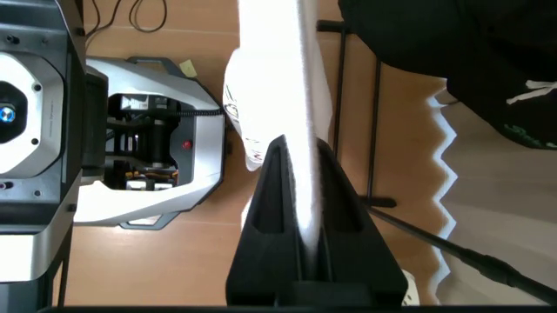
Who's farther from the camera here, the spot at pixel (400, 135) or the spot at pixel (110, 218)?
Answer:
Checking the spot at pixel (400, 135) against the spot at pixel (110, 218), the farther from the camera turns out to be the spot at pixel (400, 135).
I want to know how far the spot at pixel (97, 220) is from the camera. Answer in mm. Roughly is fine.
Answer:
The range from the camera to the spot at pixel (97, 220) is 915 millimetres.
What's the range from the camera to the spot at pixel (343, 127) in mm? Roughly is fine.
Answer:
Judging by eye, the spot at pixel (343, 127) is 1149 millimetres from the camera.
